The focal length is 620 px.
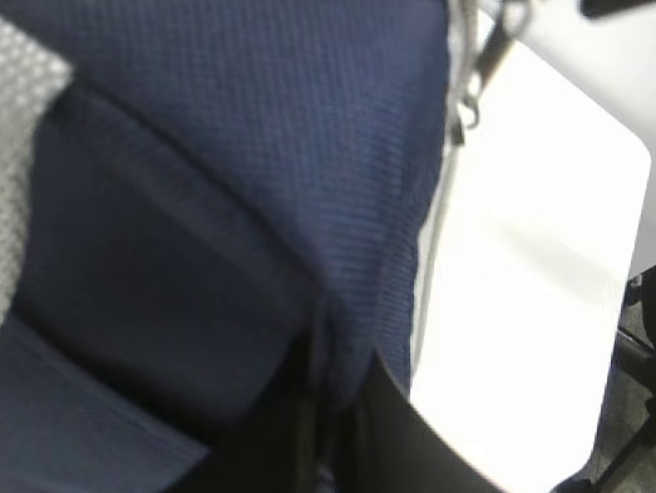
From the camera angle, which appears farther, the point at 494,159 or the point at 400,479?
the point at 494,159

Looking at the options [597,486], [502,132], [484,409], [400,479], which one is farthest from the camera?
[597,486]

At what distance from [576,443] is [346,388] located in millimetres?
336

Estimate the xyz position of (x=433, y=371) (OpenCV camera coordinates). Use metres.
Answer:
(0.062, 0.074, 0.365)

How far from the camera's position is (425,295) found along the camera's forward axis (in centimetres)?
38.7

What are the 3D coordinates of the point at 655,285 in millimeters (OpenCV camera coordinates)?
(474, 56, 907)

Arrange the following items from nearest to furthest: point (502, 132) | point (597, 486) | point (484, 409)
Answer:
point (484, 409)
point (502, 132)
point (597, 486)

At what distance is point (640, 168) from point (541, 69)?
0.436 feet

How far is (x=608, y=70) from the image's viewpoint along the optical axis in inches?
23.53

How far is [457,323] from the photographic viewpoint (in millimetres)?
391

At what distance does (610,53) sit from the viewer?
587 millimetres

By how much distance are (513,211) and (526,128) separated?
0.356 feet

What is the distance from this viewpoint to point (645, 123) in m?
0.61

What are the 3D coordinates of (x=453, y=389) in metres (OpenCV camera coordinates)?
(0.074, 0.084, 0.365)

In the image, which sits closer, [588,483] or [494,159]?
[494,159]

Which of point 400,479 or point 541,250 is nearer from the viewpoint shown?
point 400,479

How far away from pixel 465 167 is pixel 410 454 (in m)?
0.42

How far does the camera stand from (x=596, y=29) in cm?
57.9

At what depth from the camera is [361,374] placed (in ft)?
0.32

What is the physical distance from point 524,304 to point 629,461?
832 millimetres

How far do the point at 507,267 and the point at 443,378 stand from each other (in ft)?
0.36

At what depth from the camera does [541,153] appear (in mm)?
530

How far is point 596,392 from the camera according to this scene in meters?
0.41
